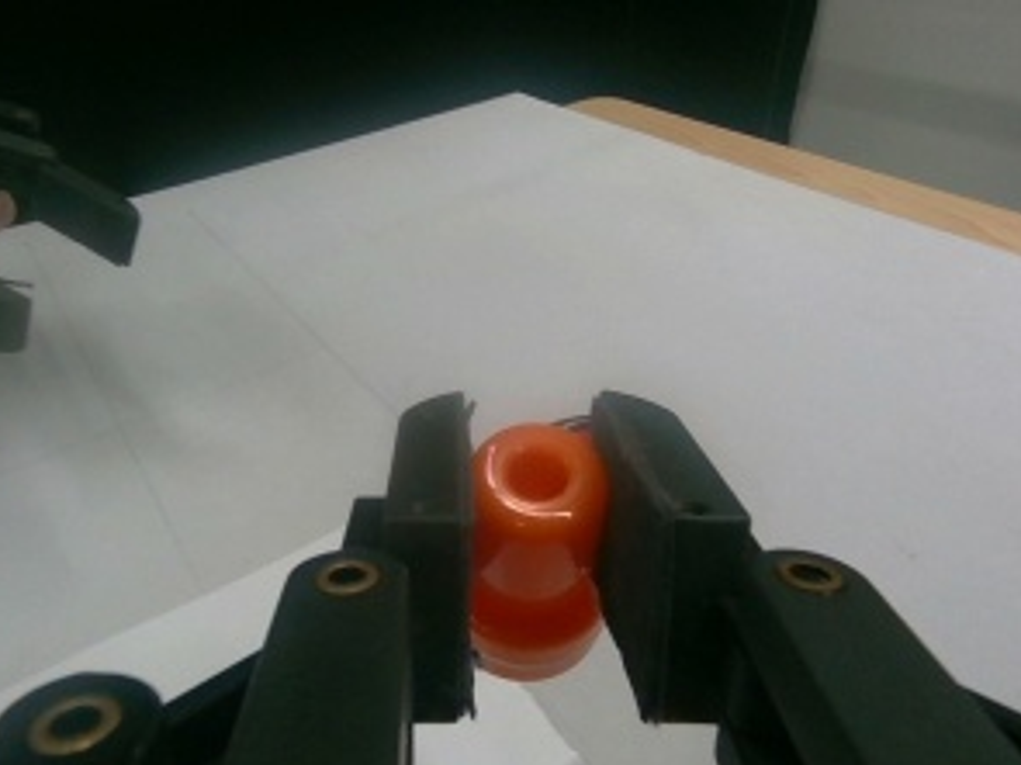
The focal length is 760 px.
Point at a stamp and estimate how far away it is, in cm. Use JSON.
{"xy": [534, 520], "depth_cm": 8.9}
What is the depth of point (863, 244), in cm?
37.8
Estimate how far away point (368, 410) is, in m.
0.299
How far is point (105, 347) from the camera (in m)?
0.348
